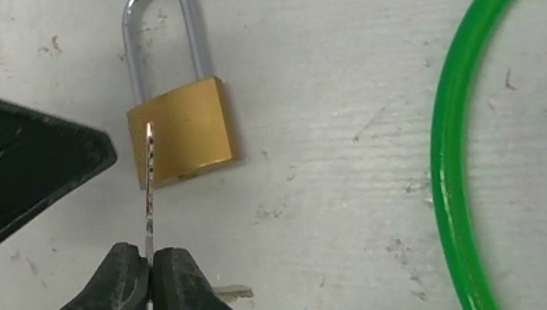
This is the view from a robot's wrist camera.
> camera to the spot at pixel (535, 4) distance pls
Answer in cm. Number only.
27.3
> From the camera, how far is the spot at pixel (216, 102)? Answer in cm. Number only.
30.6
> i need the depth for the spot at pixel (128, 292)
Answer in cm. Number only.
10.7
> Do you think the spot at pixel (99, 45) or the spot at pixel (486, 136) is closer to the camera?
spot at pixel (486, 136)
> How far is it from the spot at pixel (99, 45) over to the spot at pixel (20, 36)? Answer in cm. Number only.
6.9
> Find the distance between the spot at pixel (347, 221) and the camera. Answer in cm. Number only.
29.0
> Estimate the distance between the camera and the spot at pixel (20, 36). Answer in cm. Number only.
38.2
